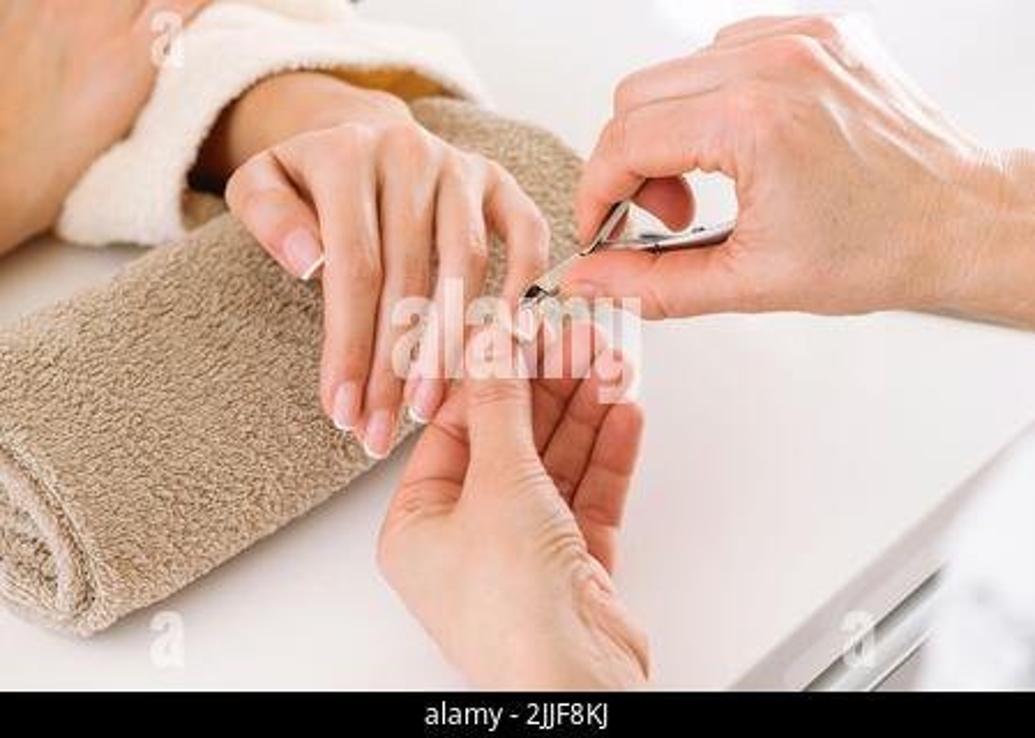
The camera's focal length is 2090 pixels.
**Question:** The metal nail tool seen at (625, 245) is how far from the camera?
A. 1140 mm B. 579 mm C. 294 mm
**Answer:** B

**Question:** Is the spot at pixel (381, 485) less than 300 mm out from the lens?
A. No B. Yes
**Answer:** A

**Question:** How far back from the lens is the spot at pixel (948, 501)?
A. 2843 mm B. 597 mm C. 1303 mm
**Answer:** B

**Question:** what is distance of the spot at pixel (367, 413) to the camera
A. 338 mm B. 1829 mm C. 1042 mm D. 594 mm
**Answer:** D

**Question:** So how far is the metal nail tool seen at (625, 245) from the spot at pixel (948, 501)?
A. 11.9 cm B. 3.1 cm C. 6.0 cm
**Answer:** A

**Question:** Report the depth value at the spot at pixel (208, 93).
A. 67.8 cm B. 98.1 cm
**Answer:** A

